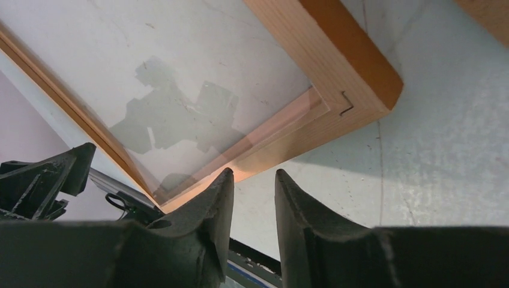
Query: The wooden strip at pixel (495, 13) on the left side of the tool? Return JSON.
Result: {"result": false}
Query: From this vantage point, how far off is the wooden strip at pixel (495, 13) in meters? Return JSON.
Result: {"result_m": 0.063}
